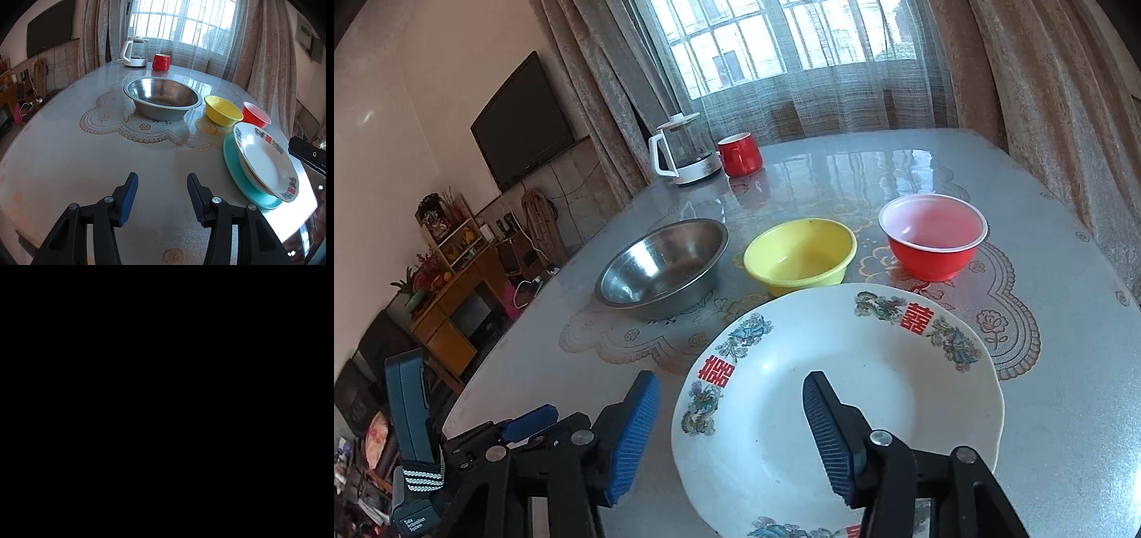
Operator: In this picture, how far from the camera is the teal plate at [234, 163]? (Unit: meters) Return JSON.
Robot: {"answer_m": 0.192}
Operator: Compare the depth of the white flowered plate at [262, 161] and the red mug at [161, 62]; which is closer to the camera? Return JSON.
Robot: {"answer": "white flowered plate"}
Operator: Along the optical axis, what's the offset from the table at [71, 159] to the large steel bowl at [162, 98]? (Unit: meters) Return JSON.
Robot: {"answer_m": 0.157}
